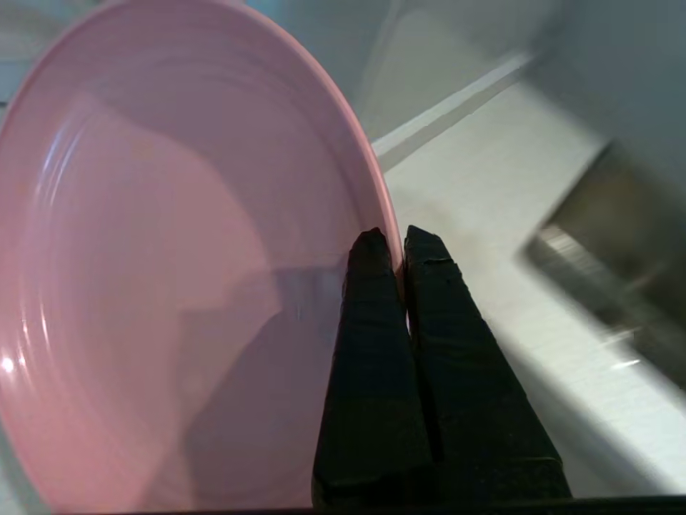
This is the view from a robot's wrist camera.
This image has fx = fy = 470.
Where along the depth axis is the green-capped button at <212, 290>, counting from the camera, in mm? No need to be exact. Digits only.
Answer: Green-capped button not found
